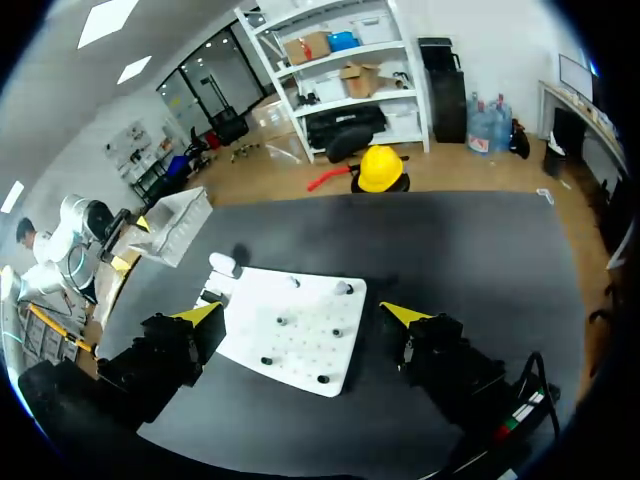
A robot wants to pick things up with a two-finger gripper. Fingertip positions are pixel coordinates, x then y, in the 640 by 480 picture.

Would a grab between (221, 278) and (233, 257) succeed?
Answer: Yes

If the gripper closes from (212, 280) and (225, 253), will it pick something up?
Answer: Yes

